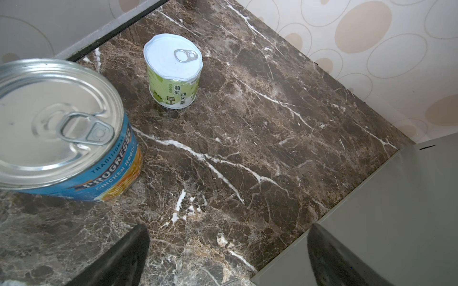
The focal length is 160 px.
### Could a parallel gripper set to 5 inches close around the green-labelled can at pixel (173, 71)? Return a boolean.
True

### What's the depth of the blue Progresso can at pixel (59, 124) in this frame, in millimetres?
105 millimetres.

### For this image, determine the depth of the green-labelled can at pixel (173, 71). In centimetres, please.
21 centimetres.

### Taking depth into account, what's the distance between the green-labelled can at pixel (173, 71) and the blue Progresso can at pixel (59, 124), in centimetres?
13 centimetres.

